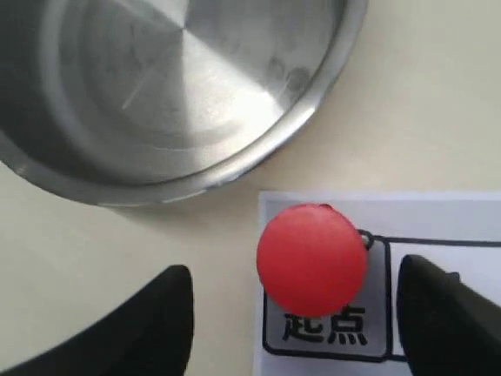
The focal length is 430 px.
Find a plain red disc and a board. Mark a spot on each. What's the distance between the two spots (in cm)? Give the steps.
Plain red disc: at (311, 254), depth ≈ 13.0 cm
Board: at (339, 365), depth ≈ 17.7 cm
Gap across the image ≈ 5.4 cm
Depth gap = 17.7 - 13.0 = 4.7 cm
Distance = √(gap across the image² + depth gap²) = √(5.4² + 4.7²) = 7.2 cm
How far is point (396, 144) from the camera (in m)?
0.184
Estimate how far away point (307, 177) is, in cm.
19.0
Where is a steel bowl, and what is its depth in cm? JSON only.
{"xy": [137, 102], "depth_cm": 21.0}
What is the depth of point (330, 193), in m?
0.187
